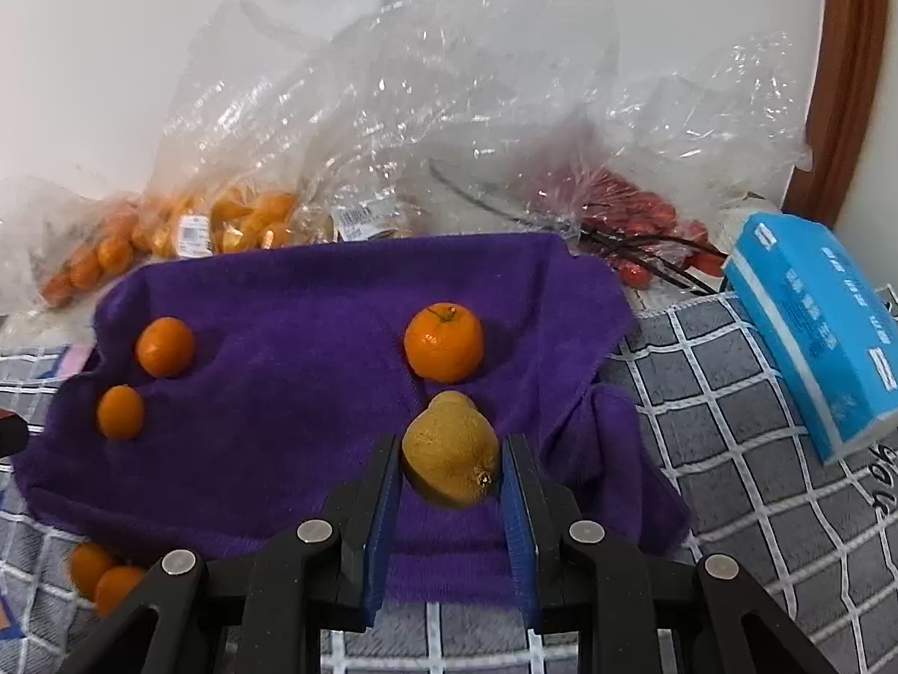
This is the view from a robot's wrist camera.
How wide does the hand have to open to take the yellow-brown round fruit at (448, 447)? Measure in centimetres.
It measures about 2.5 cm.

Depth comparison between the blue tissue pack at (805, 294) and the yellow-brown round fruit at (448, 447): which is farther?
The blue tissue pack is further.

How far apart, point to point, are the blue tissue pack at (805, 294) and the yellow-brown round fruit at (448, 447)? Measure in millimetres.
Close to 225 mm.

